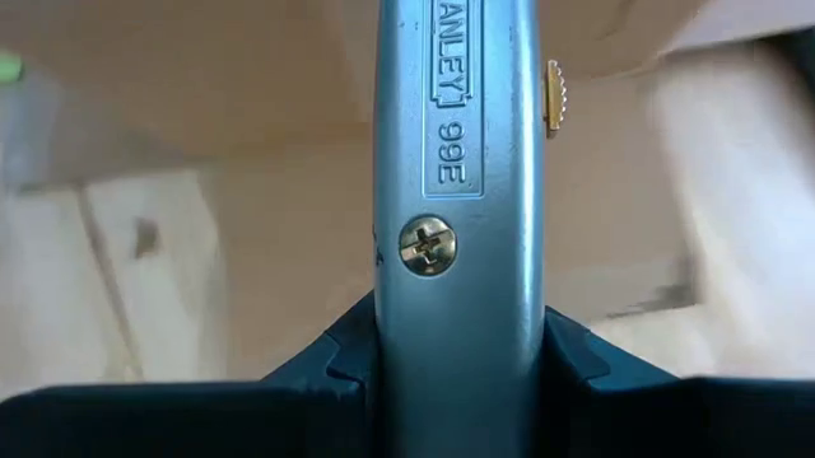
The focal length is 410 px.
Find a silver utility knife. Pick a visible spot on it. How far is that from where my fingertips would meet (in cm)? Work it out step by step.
Where the fingertips would meet: at (447, 299), depth ≈ 10.9 cm
Silver utility knife: at (460, 97), depth ≈ 7.0 cm
Forward = object depth − fingertip depth = 7.0 − 10.9 = -3.9 cm
Right of the fingertips ≈ -0.1 cm
Down from the fingertips ≈ -4.1 cm
Total distance = √(forward² + right² + down²) = √((-3.9)² + (-0.1)² + (-4.1)²) = 5.7 cm
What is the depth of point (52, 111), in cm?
29.3
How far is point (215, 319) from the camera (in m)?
0.27
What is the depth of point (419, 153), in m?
0.07
